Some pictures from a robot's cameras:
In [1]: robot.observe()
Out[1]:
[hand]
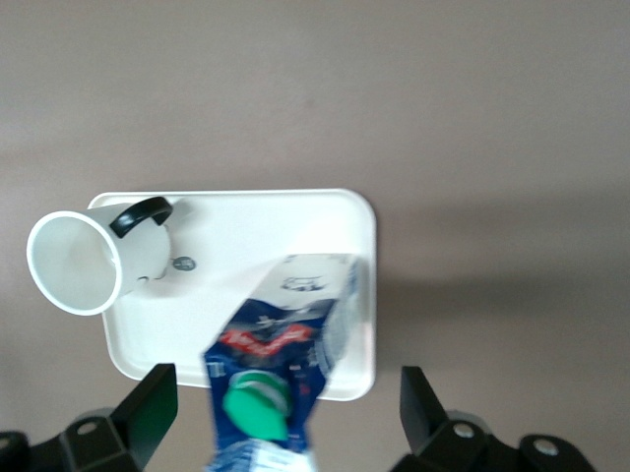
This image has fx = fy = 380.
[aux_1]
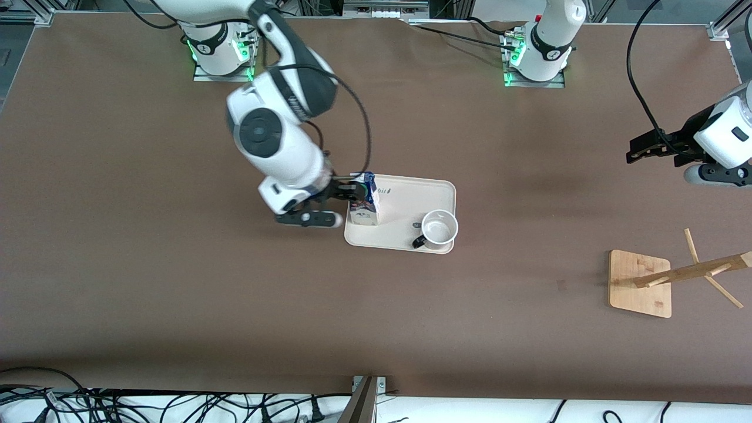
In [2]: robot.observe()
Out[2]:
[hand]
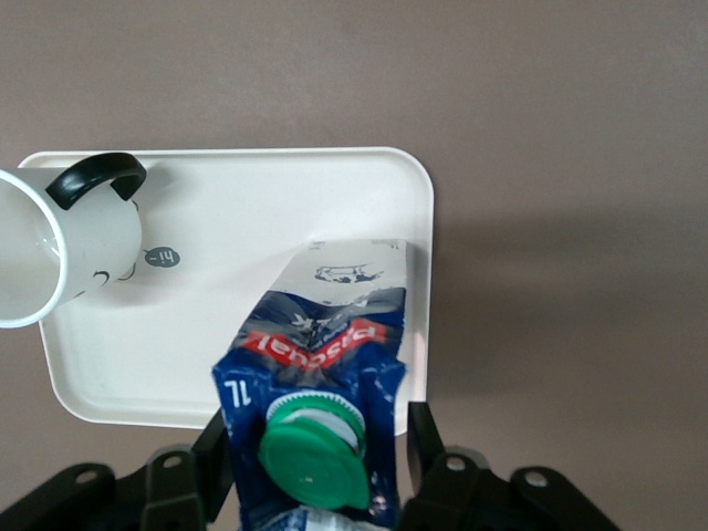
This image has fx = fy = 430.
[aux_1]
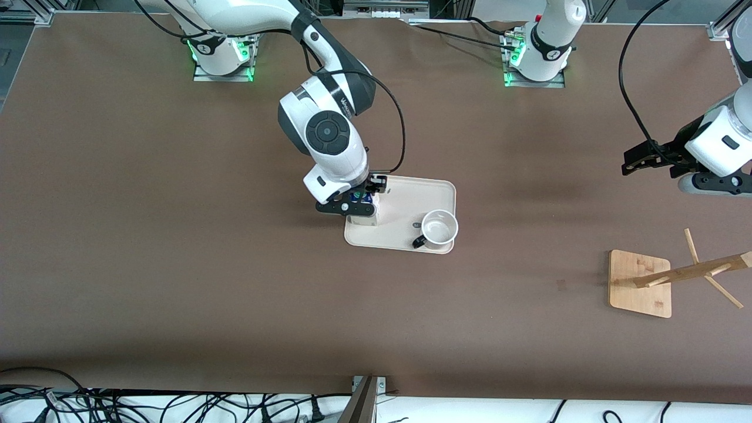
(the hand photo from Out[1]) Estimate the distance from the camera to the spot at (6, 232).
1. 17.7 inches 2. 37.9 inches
1. 17.7 inches

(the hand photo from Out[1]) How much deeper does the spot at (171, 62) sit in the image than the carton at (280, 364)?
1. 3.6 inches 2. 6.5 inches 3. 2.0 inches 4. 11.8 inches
2. 6.5 inches

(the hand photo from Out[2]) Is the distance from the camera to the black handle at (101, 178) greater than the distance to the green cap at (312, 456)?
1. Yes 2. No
1. Yes

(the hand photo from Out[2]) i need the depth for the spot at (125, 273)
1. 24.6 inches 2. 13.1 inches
2. 13.1 inches

